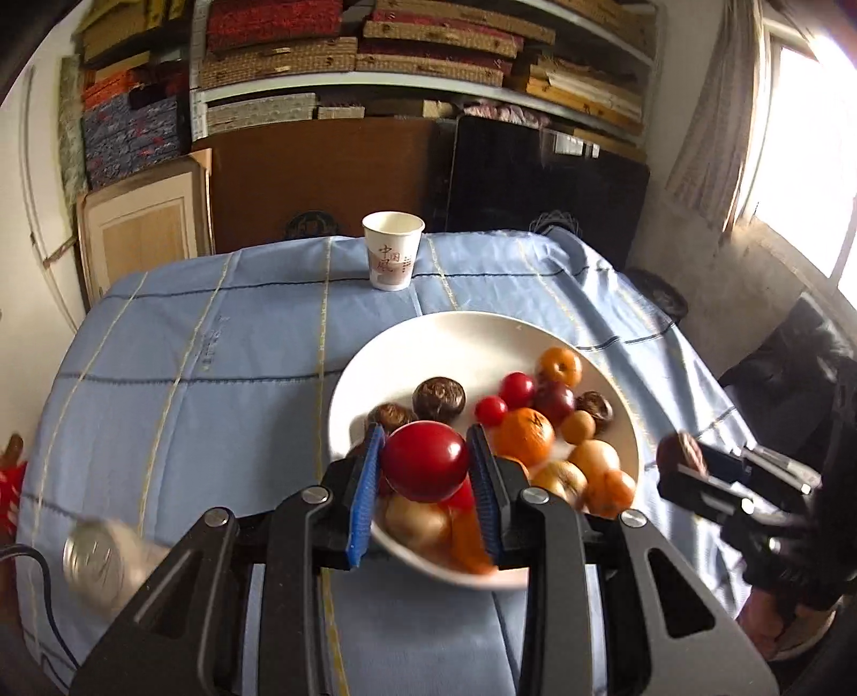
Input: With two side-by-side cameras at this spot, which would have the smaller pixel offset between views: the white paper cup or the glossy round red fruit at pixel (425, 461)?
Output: The white paper cup.
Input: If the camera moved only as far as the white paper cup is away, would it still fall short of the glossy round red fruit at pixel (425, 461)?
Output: No.
